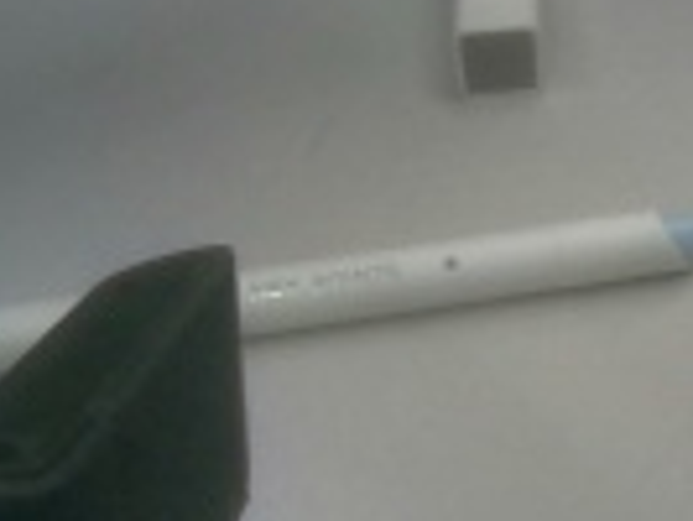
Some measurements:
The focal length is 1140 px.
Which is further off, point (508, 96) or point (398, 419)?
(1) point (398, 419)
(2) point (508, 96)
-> 2
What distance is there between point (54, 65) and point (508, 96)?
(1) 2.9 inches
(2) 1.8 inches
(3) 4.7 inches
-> 3
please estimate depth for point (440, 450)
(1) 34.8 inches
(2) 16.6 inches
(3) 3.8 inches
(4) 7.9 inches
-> 4
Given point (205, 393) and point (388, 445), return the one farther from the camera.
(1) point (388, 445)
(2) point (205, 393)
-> 1
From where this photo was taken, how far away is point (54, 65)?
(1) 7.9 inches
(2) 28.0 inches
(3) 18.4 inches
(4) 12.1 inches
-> 4
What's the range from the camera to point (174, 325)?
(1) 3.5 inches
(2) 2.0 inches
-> 1
